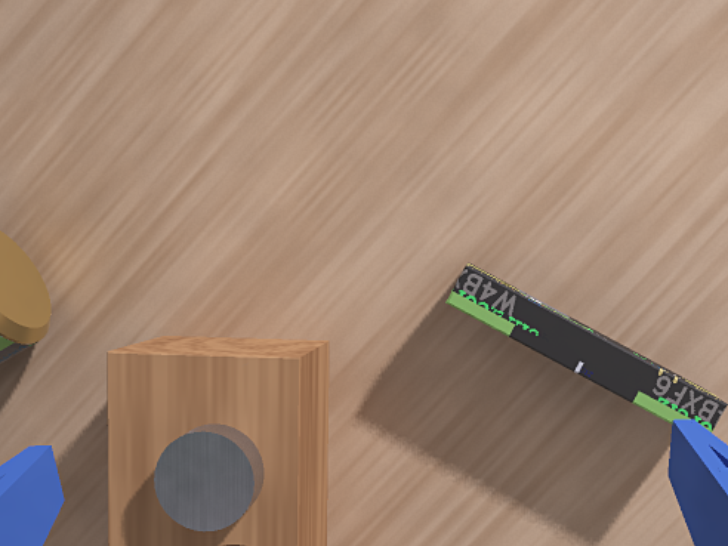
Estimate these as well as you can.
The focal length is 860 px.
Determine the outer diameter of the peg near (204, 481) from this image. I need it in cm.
3.3 centimeters
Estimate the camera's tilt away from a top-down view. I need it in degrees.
9 degrees
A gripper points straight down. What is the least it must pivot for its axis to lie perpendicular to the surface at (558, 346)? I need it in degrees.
0 degrees
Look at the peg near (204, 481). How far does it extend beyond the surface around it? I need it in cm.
1.2 centimeters
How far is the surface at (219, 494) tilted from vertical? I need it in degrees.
90 degrees
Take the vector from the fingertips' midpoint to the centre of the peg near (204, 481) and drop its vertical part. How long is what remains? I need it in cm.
8.3 centimeters
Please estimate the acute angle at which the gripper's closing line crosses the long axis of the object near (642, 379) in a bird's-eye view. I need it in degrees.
30 degrees
